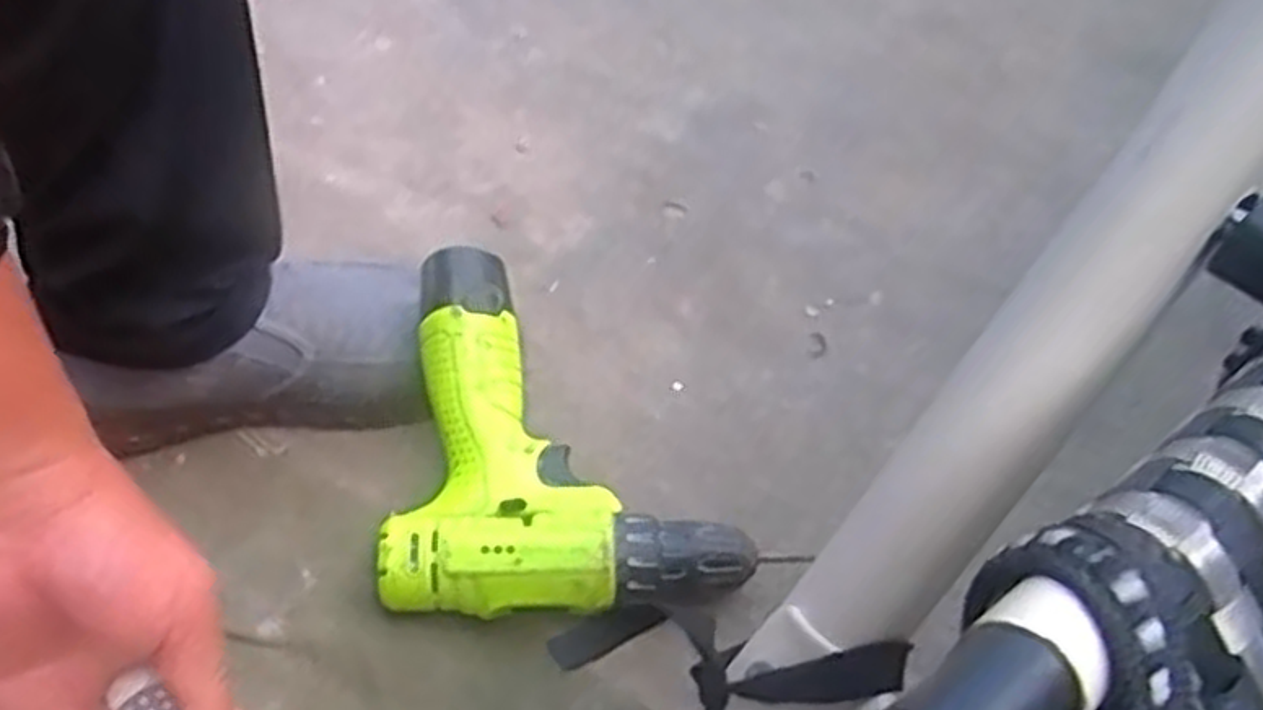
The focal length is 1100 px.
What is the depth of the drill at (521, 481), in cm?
56.3
